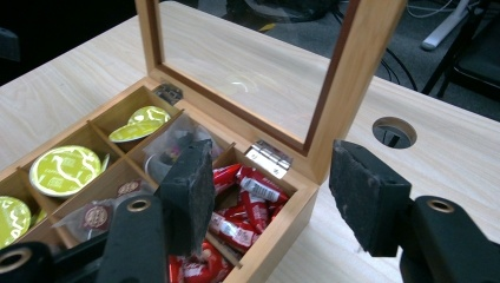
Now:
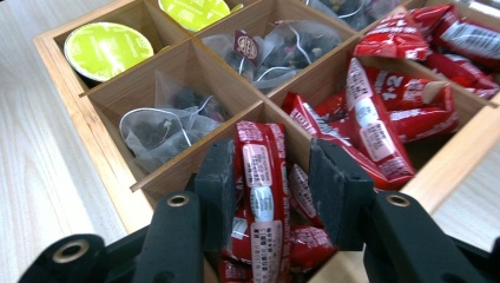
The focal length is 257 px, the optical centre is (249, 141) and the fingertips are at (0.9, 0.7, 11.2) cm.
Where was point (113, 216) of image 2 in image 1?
out of view
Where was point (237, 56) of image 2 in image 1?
[86, 229]
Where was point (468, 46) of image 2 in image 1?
[255, 194]
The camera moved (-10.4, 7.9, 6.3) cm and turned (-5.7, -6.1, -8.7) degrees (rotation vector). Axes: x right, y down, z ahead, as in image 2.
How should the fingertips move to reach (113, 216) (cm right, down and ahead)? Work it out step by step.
Match in image 1: out of view, so can't triangulate
Estimated depth ≈ 17.8 cm
Right of the camera = (x - centre x) · depth / focal length = (113 - 249) · 17.8 / 257 = -9.4 cm
Down from the camera = (y - centre y) · depth / focal length = (216 - 141) · 17.8 / 257 = 5.2 cm
From the fingertips = (right, down, depth) - fingertips = (-9.4, 5.2, 17.8) - (0.9, 0.7, 11.2) = (-10.3, 4.5, 6.6) cm
Would the fingertips close on that exact spot? no
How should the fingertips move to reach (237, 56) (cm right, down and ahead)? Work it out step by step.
Match in image 1: (86, 229)
Lens distortion: small
Corrected for the turn = (86, 229) rotated by (5.7, 6.1, 8.7) degrees = (117, 176)
Shift in x = 117 - 237 = -120 px
Pixels from centre = 117 - 249 = -132 px
Depth = (focal length · move right - pixels from centre · move ahead) / shift = (257 · (-10.4) - (-132) · 6.3) / (-120) = (-2672.8 - (-831.6)) / (-120) = -1841.2 / (-120) = 15.3 cm
Right of the camera = (x - centre x) · depth / focal length = (237 - 249) · 15.3 / 257 = -0.7 cm
Down from the camera = (y - centre y) · depth / focal length = (56 - 141) · 15.3 / 257 = -5.1 cm
From the fingertips = (right, down, depth) - fingertips = (-0.7, -5.1, 15.3) - (0.9, 0.7, 11.2) = (-1.6, -5.8, 4.1) cm
Would the fingertips close on that exact spot? no
